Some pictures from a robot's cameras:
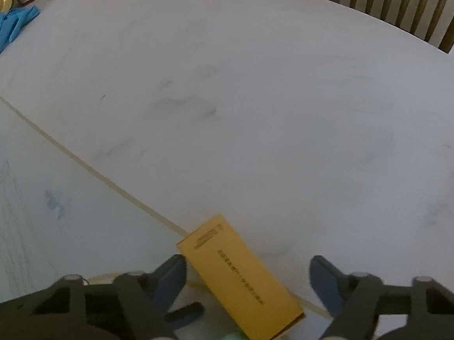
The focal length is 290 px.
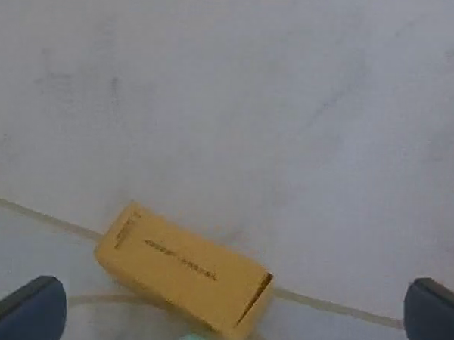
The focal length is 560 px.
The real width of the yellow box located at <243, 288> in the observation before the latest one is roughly 3 cm.
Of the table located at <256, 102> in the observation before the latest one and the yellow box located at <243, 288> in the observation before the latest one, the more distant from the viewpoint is the table.
